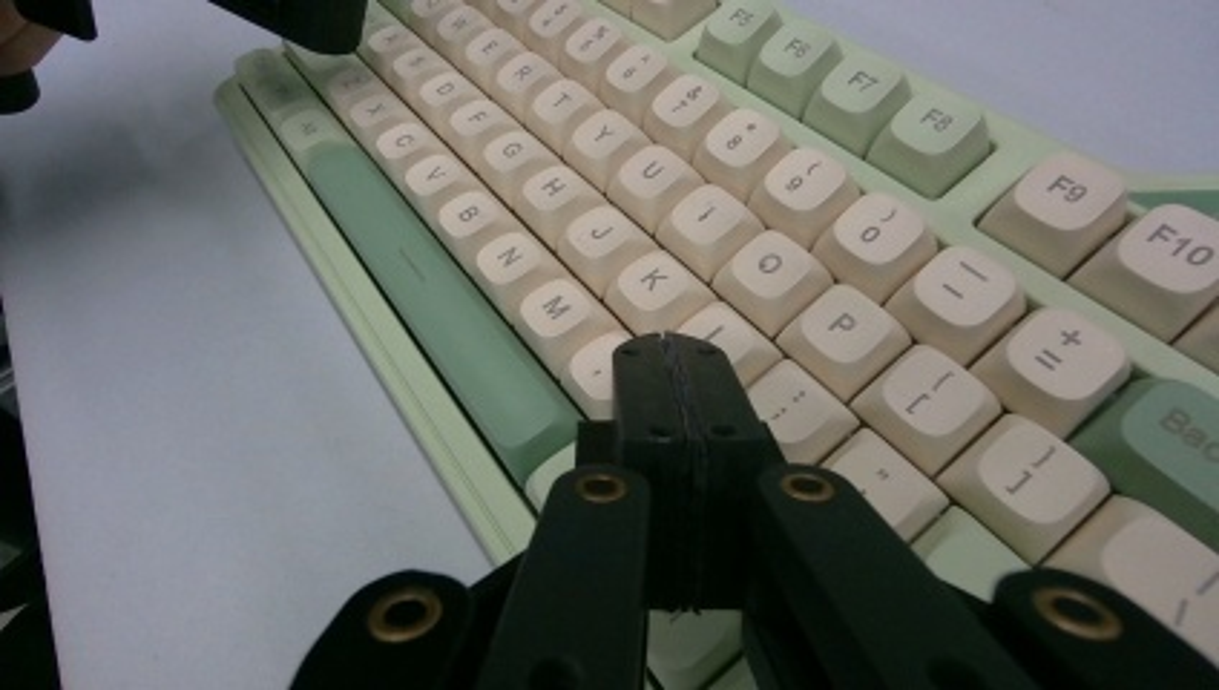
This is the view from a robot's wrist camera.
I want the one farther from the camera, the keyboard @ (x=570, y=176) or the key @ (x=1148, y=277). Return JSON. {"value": "keyboard"}
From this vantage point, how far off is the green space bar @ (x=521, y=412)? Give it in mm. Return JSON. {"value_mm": 122}
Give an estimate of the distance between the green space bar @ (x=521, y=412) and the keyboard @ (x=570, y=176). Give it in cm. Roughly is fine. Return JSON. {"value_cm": 6}
